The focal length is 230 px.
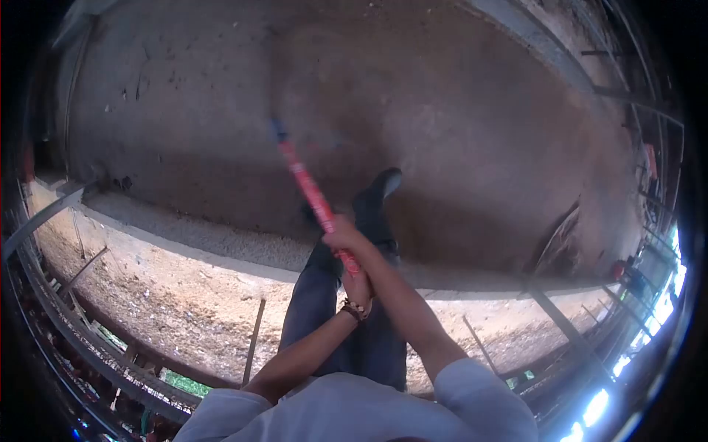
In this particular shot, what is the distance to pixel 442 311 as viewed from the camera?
138.9 cm

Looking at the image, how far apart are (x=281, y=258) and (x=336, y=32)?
40.99 inches

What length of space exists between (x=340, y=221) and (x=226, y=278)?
1.018 meters

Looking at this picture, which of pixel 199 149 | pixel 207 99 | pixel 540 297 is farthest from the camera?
pixel 540 297

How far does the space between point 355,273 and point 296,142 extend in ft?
2.359

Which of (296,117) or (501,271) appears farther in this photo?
(501,271)

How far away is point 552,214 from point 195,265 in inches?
95.96

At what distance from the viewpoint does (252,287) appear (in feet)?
3.921

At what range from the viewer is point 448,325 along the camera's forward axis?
1450mm

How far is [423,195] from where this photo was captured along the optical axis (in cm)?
106.3

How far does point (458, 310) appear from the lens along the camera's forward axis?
4.625 feet

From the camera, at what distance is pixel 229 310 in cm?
124.2

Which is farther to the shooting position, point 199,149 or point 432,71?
point 199,149

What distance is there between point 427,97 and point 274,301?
4.502 ft

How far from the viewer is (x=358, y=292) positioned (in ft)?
1.453

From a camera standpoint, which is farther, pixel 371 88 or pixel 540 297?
pixel 540 297

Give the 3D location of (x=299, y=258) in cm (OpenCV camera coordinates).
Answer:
(-21.7, 19.7, 98.8)

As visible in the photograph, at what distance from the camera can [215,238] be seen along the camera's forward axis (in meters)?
0.918

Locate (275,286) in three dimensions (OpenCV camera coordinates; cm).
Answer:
(-41.2, 41.3, 121.0)

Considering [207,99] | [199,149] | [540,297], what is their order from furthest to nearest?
1. [540,297]
2. [199,149]
3. [207,99]

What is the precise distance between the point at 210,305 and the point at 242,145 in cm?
105.8

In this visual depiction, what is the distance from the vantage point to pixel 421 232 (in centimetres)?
112.8

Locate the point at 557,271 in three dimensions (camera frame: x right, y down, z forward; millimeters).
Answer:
(1814, 498, 1266)
